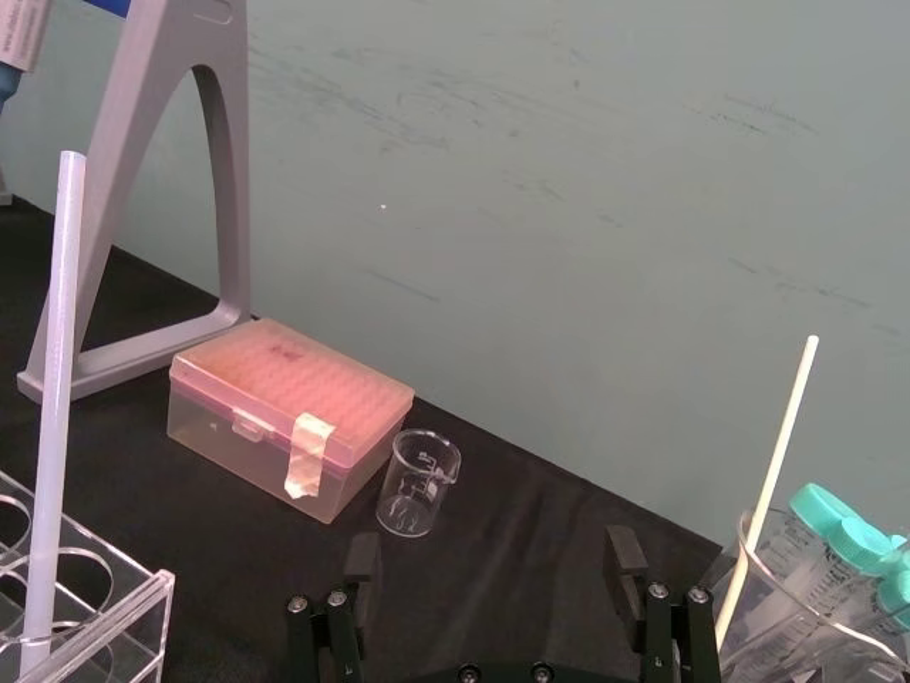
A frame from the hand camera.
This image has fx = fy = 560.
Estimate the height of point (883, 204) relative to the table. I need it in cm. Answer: 25.6
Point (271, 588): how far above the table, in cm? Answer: 0.0
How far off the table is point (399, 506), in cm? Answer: 1.8
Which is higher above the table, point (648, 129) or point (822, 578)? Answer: point (648, 129)
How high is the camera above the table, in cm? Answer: 23.1
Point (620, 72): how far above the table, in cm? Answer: 28.6
